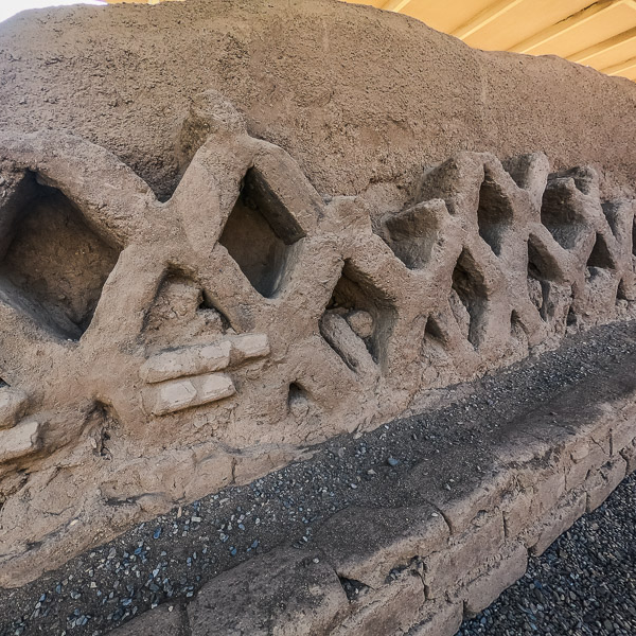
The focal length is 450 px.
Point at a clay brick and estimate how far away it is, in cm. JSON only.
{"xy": [380, 540], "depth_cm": 86.7}
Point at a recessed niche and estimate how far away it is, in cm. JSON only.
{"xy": [47, 259], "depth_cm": 103.5}
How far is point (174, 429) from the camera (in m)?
0.999
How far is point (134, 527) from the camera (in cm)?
92.3
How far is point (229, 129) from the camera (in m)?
1.022
